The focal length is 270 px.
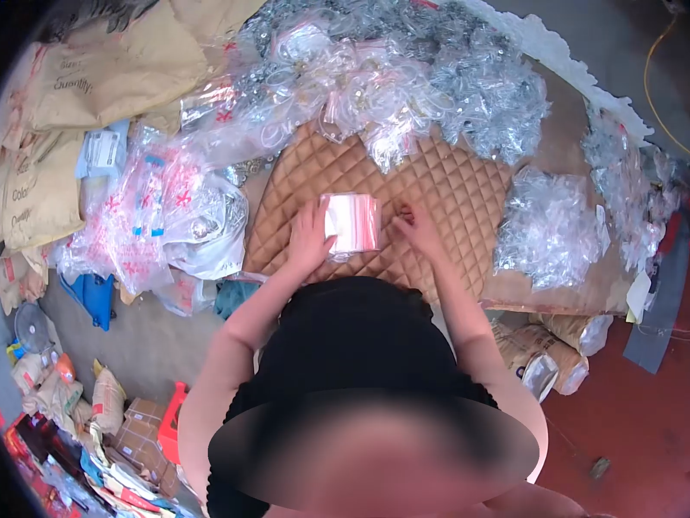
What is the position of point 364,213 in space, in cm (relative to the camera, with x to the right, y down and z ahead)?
(4.3, -10.2, 59.2)

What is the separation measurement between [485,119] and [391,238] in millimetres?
404

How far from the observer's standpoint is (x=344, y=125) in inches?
21.60

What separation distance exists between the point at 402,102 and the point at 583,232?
671 millimetres

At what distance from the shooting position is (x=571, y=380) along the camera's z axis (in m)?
1.042

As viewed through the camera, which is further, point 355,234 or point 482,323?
point 355,234

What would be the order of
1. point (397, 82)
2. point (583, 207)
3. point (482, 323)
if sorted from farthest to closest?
point (583, 207), point (397, 82), point (482, 323)

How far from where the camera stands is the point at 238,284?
948 millimetres

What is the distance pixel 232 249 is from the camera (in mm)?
571

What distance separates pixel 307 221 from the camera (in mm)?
533

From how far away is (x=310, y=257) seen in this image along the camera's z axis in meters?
0.528

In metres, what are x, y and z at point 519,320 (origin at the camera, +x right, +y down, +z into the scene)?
(1.195, 0.423, 1.513)

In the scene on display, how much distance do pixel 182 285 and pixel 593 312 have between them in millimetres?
2125

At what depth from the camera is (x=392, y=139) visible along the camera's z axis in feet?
1.848

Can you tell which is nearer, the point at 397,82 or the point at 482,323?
the point at 482,323

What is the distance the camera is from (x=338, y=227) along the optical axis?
1.993 ft

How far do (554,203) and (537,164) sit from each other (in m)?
0.125

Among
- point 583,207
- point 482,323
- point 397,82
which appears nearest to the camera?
point 482,323

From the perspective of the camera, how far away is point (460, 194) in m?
0.636

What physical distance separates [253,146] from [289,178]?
0.114 m

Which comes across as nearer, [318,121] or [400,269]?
[318,121]

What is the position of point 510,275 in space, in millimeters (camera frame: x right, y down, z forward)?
(482, 46, 668)

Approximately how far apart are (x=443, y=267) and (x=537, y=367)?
133.2 centimetres
